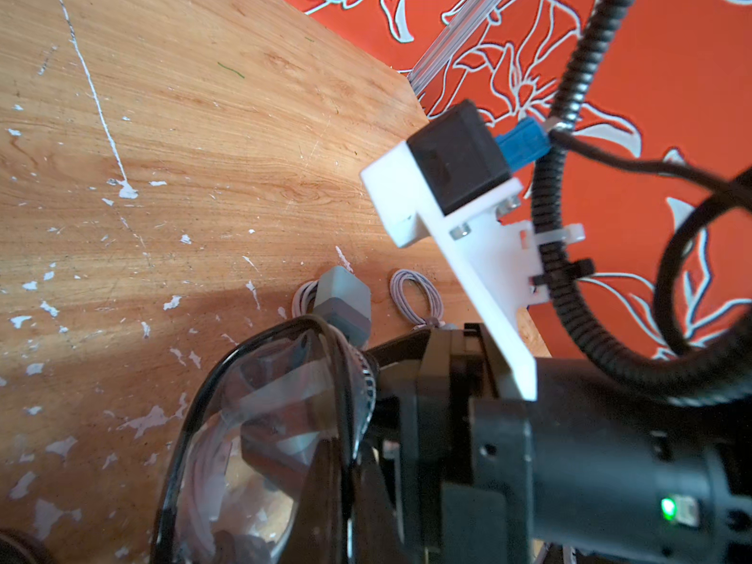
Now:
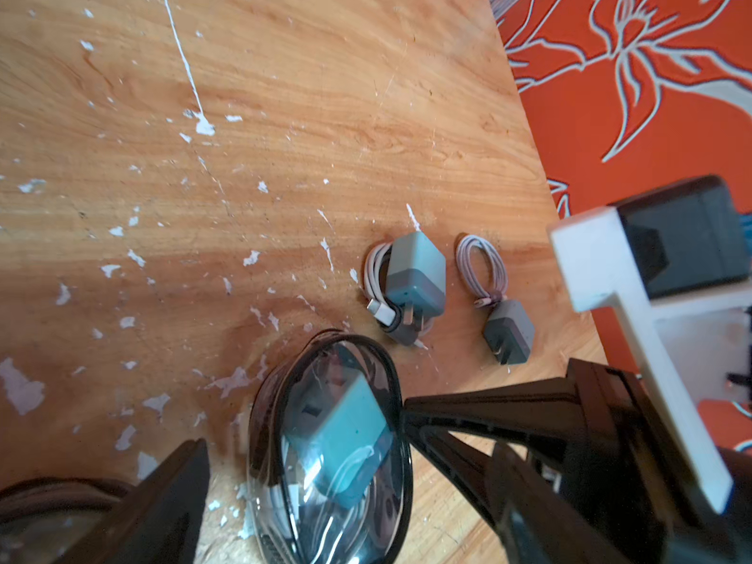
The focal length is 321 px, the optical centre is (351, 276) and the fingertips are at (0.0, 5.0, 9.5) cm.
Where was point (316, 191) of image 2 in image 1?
[241, 240]
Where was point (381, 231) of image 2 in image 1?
[310, 271]
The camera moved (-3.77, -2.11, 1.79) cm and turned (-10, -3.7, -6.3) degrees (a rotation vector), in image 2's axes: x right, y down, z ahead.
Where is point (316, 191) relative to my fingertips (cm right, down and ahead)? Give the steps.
Match in image 1: (241, 240)
Lens distortion: small
Corrected for the turn = (241, 240) rotated by (10, 3.7, 6.3) degrees = (268, 172)
Parallax in x = 268 - 316 = -48 px
Pixels from centre = 268 - 351 = -83 px
Depth = (focal length * move right - pixels from centre * move ahead) / parallax = (321 * (-3.77) - (-83) * 1.79) / (-48) = (-1210.17 - (-148.57)) / (-48) = -1061.6 / (-48) = 22.1 cm
Right of the camera ~ -2.5 cm
Down from the camera ~ -5.5 cm
Offset = (right, down, depth) - fingertips = (-2.5, -5.5, 22.1) - (0.0, 5.0, 9.5) = (-2.5, -10.5, 12.6) cm
Between the fingers? no
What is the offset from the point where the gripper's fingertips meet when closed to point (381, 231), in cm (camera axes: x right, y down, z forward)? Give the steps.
Match in image 1: (310, 271)
Lens distortion: small
Corrected for the turn = (310, 271) rotated by (10, 3.7, 6.3) degrees = (334, 211)
Parallax in x = 334 - 381 = -47 px
Pixels from centre = 334 - 351 = -17 px
Depth = (focal length * move right - pixels from centre * move ahead) / parallax = (321 * (-3.77) - (-17) * 1.79) / (-47) = (-1210.17 - (-30.43)) / (-47) = -1179.74 / (-47) = 25.1 cm
Right of the camera ~ 2.3 cm
Down from the camera ~ -3.3 cm
Offset = (right, down, depth) - fingertips = (2.3, -3.3, 25.1) - (0.0, 5.0, 9.5) = (2.3, -8.3, 15.6) cm
Between the fingers? no
